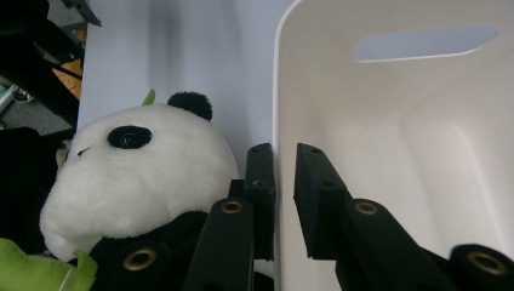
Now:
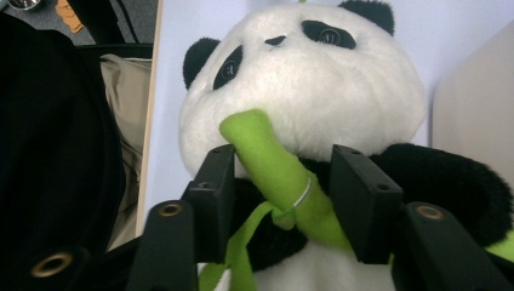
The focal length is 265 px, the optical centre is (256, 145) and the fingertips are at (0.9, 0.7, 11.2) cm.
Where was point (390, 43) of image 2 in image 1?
[185, 130]
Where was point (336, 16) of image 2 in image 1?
[142, 119]
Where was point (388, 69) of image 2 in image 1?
[163, 159]
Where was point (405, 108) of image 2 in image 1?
[182, 185]
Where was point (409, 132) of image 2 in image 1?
[197, 200]
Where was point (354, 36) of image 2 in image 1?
[152, 133]
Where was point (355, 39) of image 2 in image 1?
[152, 135]
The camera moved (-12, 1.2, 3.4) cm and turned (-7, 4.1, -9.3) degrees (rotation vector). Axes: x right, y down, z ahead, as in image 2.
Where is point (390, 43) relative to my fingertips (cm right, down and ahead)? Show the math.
Same point in image 1: (185, 130)
Lens distortion: small
Without the rotation = (185, 130) rotated by (7, -4.1, 9.3) degrees = (169, 83)
Disparity in x = 169 - 390 = -221 px
Pixels from centre = 169 - 256 = -87 px
Depth = (focal length · move right - pixels from centre · move ahead) / disparity = (265 · (-12) - (-87) · 3.4) / (-221) = (-3180 - (-295.8)) / (-221) = -2884.2 / (-221) = 13.1 cm
Right of the camera ≈ 6.8 cm
Down from the camera ≈ -5.1 cm
Offset = (right, down, depth) - fingertips = (6.8, -5.1, 13.1) - (0.9, 0.7, 11.2) = (5.9, -5.8, 1.9) cm
Between the fingers? no
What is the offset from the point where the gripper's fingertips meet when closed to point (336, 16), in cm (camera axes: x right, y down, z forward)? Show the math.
Same point in image 1: (142, 119)
Lens distortion: small
Without the rotation = (142, 119) rotated by (7, -4.1, 9.3) degrees = (125, 63)
Disparity in x = 125 - 336 = -211 px
Pixels from centre = 125 - 256 = -131 px
Depth = (focal length · move right - pixels from centre · move ahead) / disparity = (265 · (-12) - (-131) · 3.4) / (-211) = (-3180 - (-445.4)) / (-211) = -2734.6 / (-211) = 13.0 cm
Right of the camera = (x - centre x) · depth / focal length = (336 - 256) · 13.0 / 265 = 3.9 cm
Down from the camera = (y - centre y) · depth / focal length = (16 - 145) · 13.0 / 265 = -6.3 cm
Offset = (right, down, depth) - fingertips = (3.9, -6.3, 13.0) - (0.9, 0.7, 11.2) = (3.0, -7.0, 1.8) cm
Between the fingers? no
